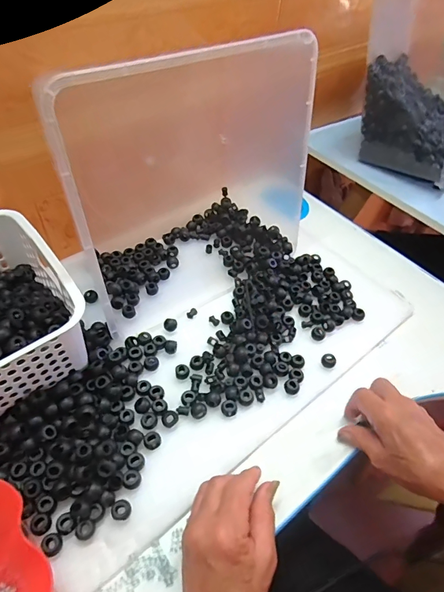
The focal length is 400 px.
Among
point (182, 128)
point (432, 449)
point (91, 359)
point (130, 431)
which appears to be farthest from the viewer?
point (182, 128)

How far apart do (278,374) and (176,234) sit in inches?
10.81

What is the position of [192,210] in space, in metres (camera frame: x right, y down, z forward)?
(-0.047, -0.135, 0.634)

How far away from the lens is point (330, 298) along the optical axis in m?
0.550

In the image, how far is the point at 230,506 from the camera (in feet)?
1.084

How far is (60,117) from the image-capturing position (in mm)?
436

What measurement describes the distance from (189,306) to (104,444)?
20.6 cm

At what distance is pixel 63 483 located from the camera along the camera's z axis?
1.222 ft

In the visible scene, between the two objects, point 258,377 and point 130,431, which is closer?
point 130,431

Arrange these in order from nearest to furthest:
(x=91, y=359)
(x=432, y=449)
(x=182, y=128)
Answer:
1. (x=432, y=449)
2. (x=91, y=359)
3. (x=182, y=128)

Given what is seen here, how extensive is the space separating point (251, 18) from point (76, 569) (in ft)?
2.188

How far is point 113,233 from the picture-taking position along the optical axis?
0.566 meters

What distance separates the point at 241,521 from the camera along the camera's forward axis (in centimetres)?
32.1

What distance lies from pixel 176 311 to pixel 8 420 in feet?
0.740

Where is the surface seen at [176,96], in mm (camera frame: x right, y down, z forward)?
(-60, -259, 518)

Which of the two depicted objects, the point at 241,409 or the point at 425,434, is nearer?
the point at 425,434

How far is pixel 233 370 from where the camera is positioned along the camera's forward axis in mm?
467

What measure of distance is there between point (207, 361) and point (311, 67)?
35.3cm

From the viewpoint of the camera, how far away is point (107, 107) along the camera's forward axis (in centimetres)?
47.1

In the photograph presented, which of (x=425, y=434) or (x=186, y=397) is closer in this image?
(x=425, y=434)

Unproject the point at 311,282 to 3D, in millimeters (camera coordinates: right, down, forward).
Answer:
(127, -20, 569)

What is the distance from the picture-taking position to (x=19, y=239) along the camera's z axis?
480 millimetres

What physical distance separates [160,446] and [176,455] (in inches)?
0.74
